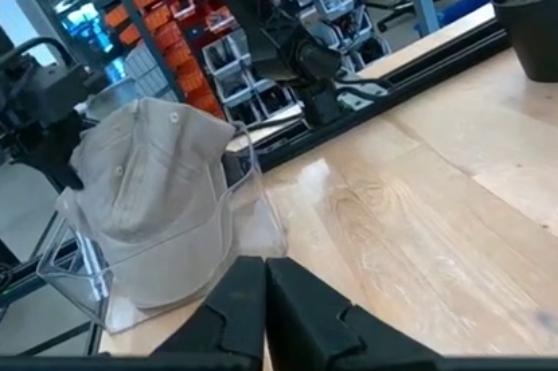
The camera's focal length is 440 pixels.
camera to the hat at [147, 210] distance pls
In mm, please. Seen from the camera, the hat at [147, 210] lies at a depth of 398 millimeters.
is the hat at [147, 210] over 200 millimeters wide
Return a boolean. false
